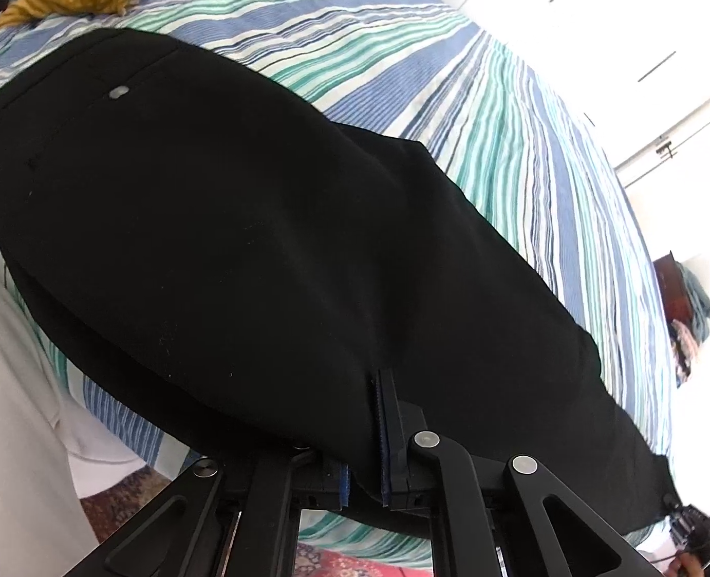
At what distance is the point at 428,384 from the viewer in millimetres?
151

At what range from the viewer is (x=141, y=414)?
10.4cm

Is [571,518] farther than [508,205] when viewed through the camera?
No

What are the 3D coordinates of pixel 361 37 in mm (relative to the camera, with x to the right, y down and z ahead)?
(7, -331, 321)

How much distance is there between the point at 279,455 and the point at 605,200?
873 millimetres

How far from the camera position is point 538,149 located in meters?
0.44

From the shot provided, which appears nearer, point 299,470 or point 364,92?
point 299,470

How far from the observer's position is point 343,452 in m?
0.07

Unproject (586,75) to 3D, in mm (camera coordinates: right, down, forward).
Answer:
(1483, -1397, 1272)

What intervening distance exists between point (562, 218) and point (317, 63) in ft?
1.24

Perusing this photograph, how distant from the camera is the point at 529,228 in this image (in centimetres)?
31.9

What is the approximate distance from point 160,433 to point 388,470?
10.7 cm

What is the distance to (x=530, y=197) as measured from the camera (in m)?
0.35

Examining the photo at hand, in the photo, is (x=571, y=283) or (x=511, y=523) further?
(x=571, y=283)

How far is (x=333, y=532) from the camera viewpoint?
0.12 metres

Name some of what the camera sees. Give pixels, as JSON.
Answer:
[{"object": "silver button", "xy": [119, 92]}]

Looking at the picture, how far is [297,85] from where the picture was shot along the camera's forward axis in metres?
0.23

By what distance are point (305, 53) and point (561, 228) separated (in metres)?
0.39
